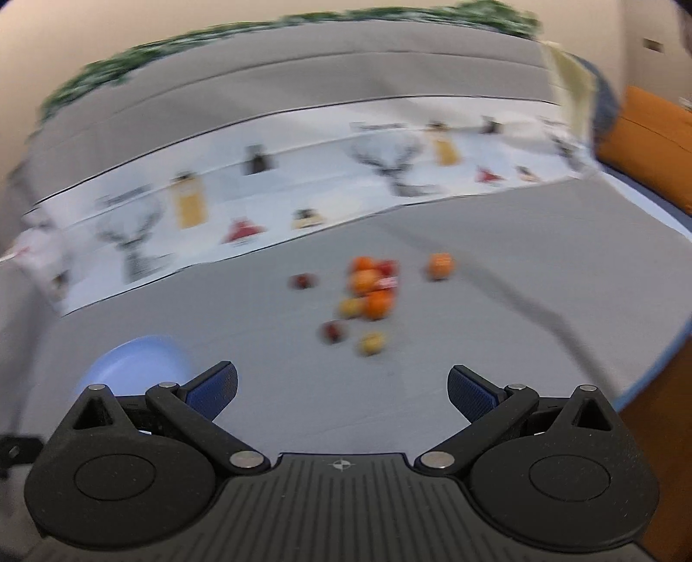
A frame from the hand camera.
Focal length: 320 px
Operator: Work out how far the point at x=438, y=97 is from the camera's viewpoint. No need to be exact.
Robot: 68 centimeters
Operator: At what distance from the camera does the point at x=513, y=255 appear? No need to be exact.
Robot: 50 centimeters
Operator: For this photo, is the point at x=163, y=73 or the point at x=363, y=409 closer to the camera?
Robot: the point at x=363, y=409
